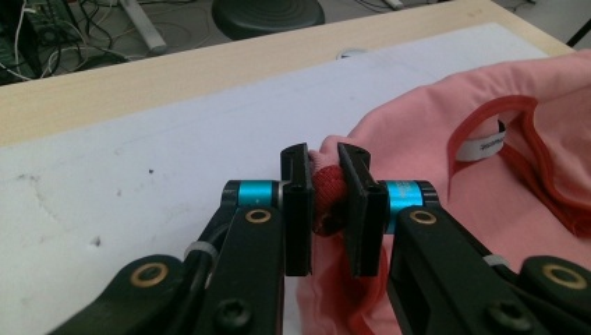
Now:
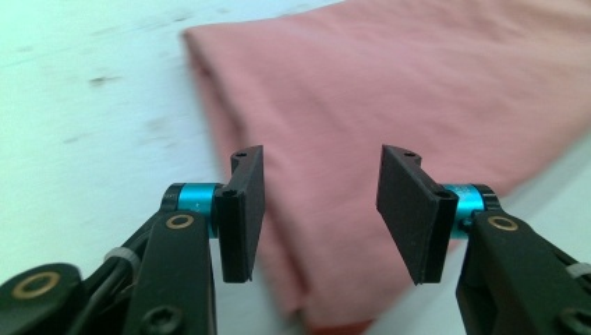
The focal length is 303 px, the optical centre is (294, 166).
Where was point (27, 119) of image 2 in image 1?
out of view
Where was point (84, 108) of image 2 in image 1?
out of view
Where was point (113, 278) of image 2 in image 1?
on the gripper
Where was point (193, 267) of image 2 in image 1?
on the gripper
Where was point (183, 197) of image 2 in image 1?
on the gripper
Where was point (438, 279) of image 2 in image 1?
on the gripper
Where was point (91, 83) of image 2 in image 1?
out of view
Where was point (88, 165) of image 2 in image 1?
out of view
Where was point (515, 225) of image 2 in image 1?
on the gripper
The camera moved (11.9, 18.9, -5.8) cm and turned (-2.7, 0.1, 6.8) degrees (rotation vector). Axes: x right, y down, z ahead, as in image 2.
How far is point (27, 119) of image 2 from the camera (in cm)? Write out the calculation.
In image 1: out of view, so can't triangulate
Depth by eye: about 15.3 cm
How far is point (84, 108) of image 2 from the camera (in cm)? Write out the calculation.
In image 1: out of view, so can't triangulate
Depth by eye: about 16.0 cm
